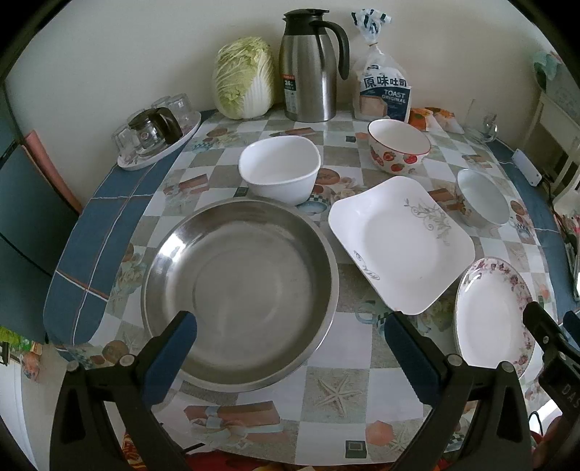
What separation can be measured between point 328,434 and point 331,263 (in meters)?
0.185

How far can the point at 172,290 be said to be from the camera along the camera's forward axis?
0.262 metres

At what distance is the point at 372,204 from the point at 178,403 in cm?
35.6

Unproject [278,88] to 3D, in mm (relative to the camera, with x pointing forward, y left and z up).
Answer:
(438, 25, 390)

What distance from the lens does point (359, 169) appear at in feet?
1.155

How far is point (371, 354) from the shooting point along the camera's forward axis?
8.14 inches

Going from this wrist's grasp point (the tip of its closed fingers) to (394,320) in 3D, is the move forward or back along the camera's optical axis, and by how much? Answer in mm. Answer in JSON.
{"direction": "back", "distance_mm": 39}

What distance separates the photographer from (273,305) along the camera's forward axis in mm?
247

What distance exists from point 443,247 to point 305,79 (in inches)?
16.14

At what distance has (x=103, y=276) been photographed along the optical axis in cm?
28.7

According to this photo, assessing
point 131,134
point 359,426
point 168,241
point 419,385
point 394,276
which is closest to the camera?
point 419,385

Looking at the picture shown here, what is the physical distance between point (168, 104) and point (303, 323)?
62.0 cm

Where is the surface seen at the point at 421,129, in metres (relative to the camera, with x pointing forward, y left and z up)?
(0.408, -0.317, 0.287)

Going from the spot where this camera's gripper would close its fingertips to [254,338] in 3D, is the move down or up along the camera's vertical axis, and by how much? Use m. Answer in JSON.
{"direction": "down", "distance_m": 0.063}

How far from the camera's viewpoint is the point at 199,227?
29.2cm

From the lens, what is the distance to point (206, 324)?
23.9cm

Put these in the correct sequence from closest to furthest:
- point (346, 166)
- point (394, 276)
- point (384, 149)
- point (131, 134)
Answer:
point (394, 276), point (384, 149), point (346, 166), point (131, 134)

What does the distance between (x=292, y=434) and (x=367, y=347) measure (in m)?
0.124

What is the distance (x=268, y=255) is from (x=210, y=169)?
22.9cm

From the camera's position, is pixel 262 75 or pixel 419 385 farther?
pixel 262 75

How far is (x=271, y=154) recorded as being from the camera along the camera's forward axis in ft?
1.083

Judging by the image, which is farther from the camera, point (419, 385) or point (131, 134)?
point (131, 134)

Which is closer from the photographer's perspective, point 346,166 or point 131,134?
point 346,166

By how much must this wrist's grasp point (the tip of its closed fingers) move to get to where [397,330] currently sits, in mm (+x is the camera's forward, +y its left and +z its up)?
(-41, -50, -3)

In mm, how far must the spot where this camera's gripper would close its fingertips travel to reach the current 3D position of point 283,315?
116

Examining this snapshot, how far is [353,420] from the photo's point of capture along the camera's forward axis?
170mm

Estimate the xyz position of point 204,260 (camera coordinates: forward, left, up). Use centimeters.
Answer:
(28.5, 11.5, -1.6)
